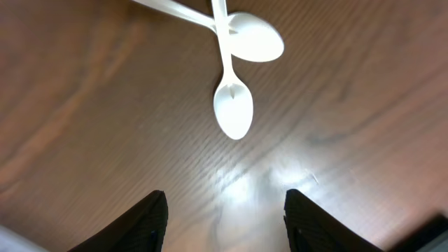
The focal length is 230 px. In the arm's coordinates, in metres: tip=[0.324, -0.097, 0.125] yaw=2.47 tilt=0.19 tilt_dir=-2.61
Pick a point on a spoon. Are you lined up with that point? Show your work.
Spoon: at (255, 41)
Spot straight below the gripper: (213, 124)
Gap right in the picture ≈ 0.038 m
Gap up in the picture ≈ 0.079 m
Picture right, in the arm's axes = (cos(yaw), sin(yaw)) = (cos(2.47), sin(2.47)) = (-0.783, 0.622)
Picture up, in the arm's axes = (-sin(yaw), cos(yaw)) = (-0.622, -0.783)
Move = gap right × picture right + gap up × picture up = 0.038 × (-0.783, 0.622) + 0.079 × (-0.622, -0.783) = (-0.079, -0.038) m
New position = tip + move = (0.324, -0.097) + (-0.079, -0.038) = (0.245, -0.135) m
Length of the move = √((-0.079)² + (-0.038)²) = 0.088 m
Lined up (within 0.02 m)? 0.088 ≥ 0.02, so no
